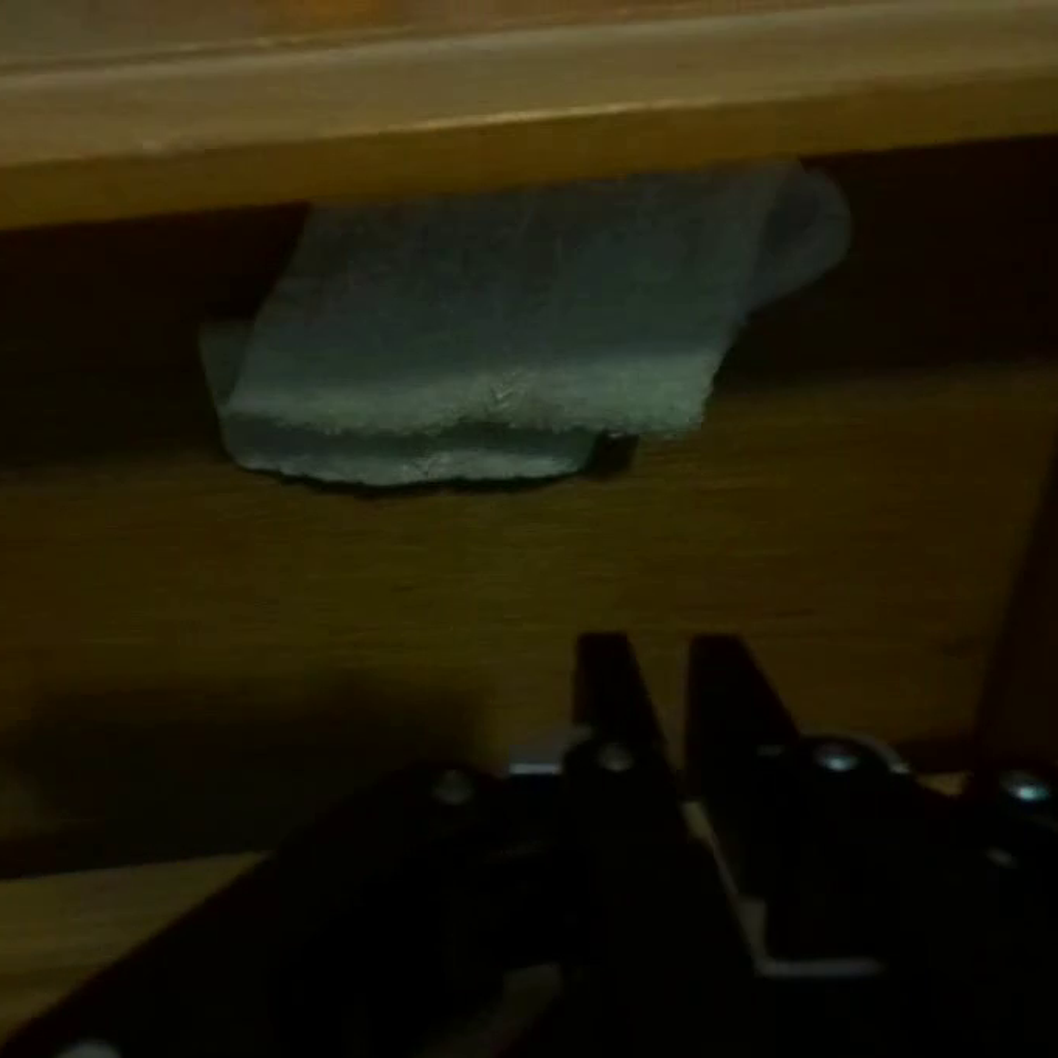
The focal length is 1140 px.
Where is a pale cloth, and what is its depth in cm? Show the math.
Pixel: (498, 325)
Edge pixels: (204, 364), (756, 310)
Size in pixels = √((756 - 204)² + (364 - 310)²) = 555 px
Real size ≈ 15.1 cm
Depth = focal length × real size / size in pixels = 1140 × 15.1 / 555 = 31.0 cm
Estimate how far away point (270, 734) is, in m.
0.425
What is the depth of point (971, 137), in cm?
18.9
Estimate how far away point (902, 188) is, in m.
0.326
